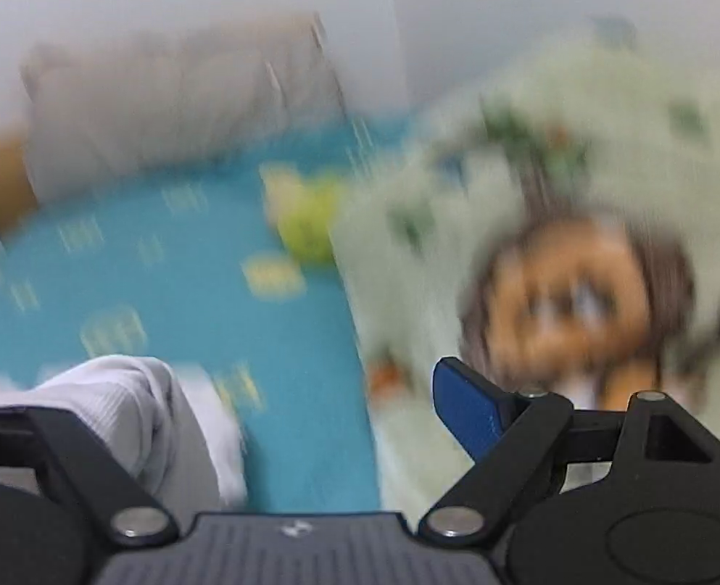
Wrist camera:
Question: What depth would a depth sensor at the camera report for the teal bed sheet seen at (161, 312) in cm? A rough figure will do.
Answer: 60

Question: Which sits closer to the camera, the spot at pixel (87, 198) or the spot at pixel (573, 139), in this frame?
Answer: spot at pixel (573, 139)

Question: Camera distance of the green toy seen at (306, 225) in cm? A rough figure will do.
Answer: 66

